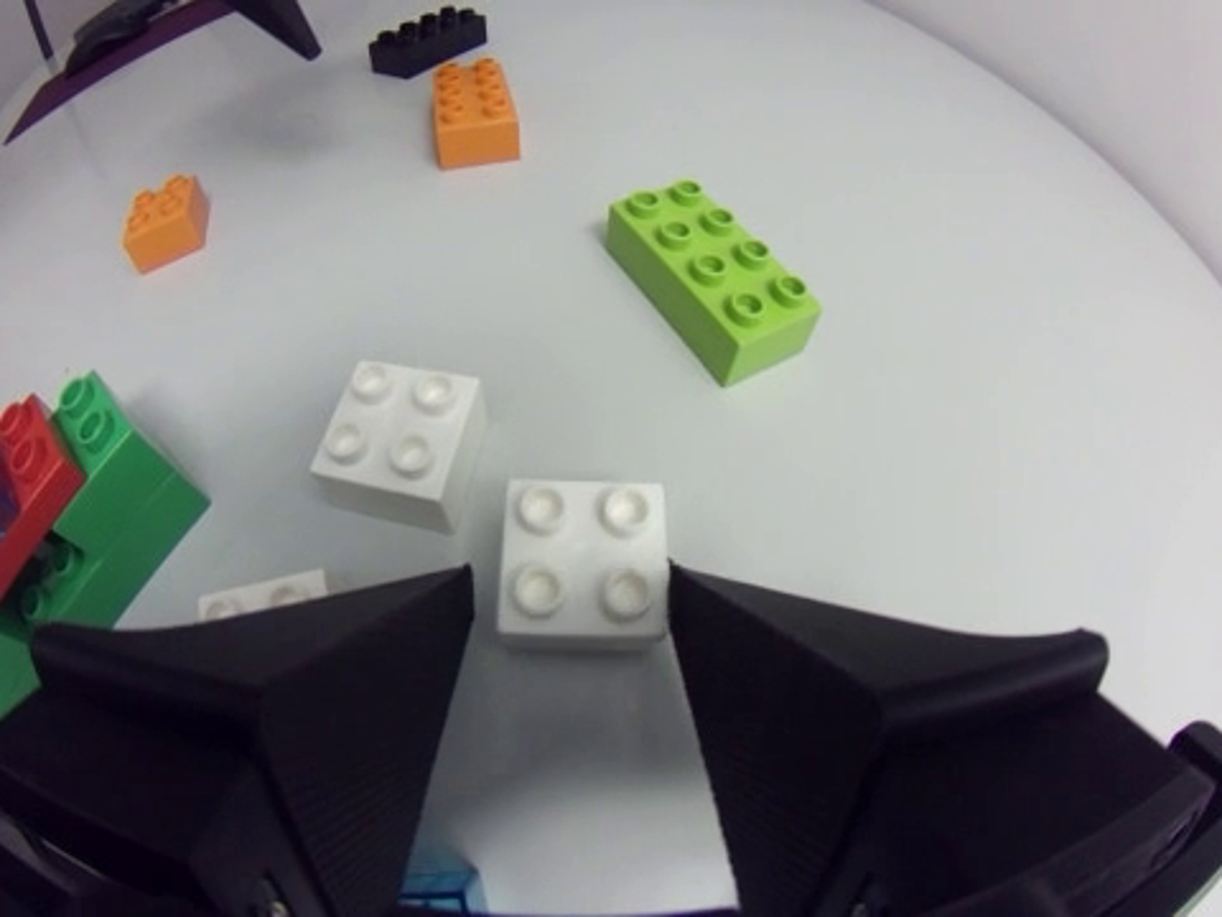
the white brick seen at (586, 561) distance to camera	0.107m.
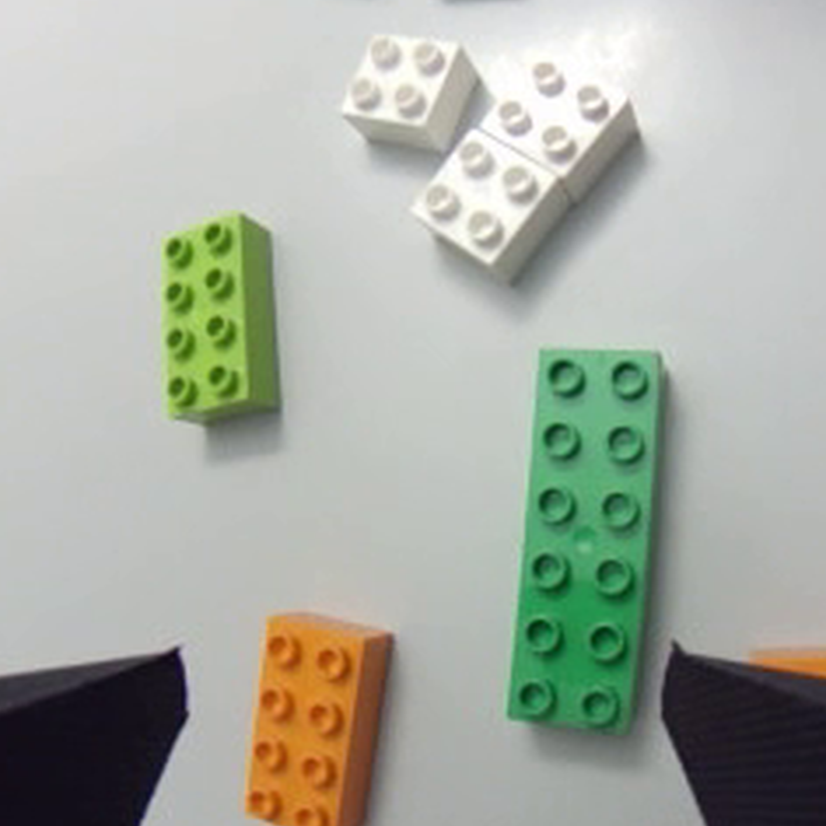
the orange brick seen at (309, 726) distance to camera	0.211m.
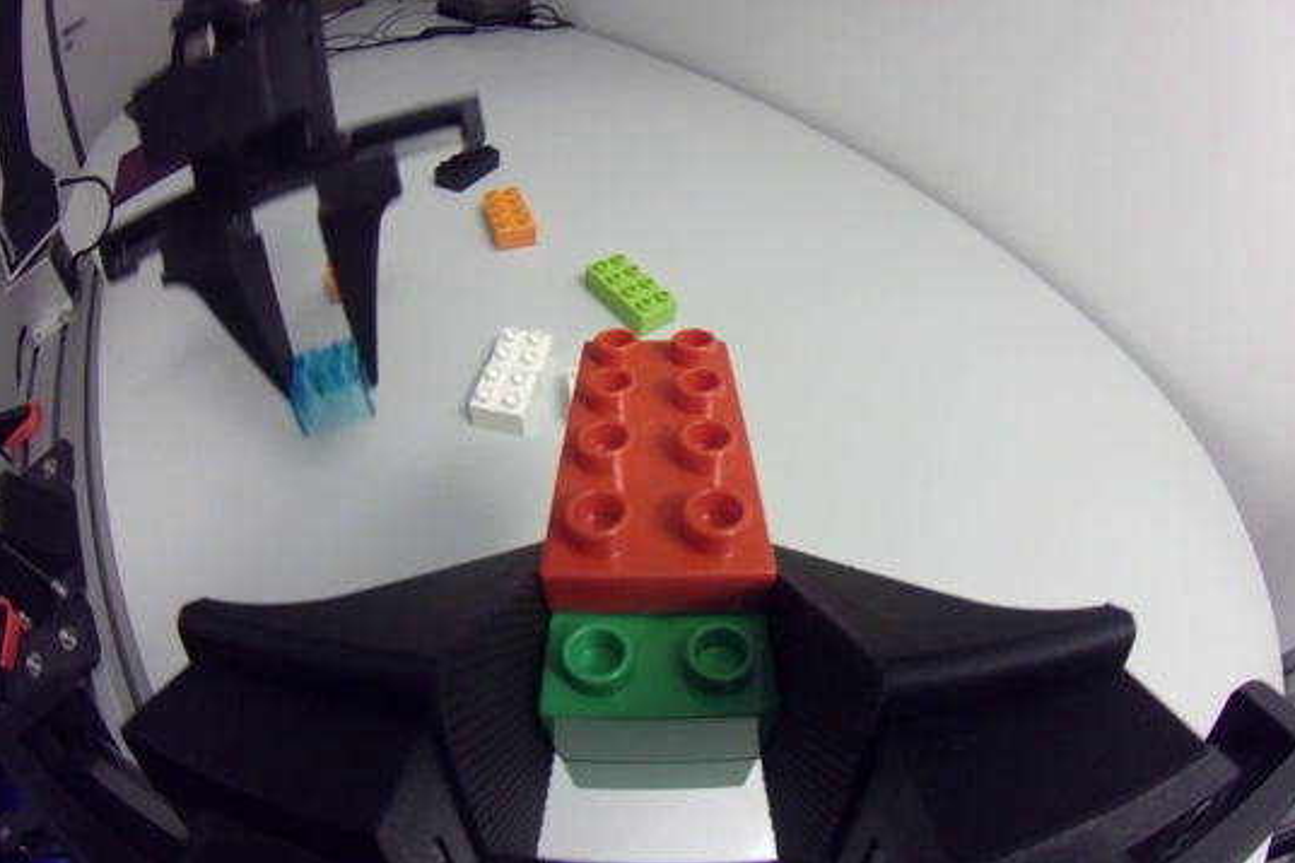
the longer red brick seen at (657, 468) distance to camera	0.085m.
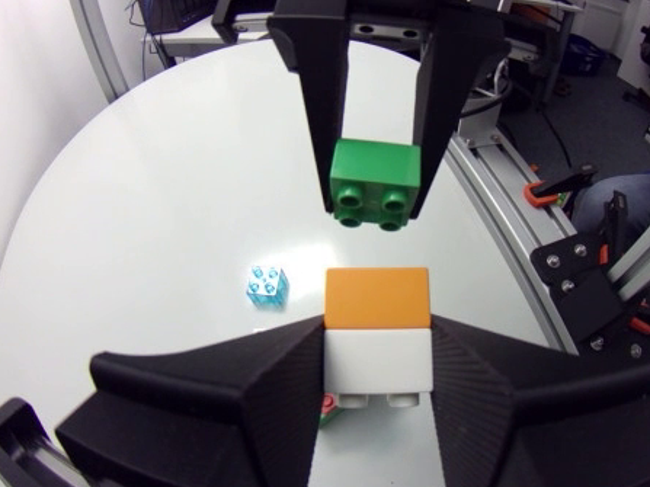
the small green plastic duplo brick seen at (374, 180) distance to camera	0.111m.
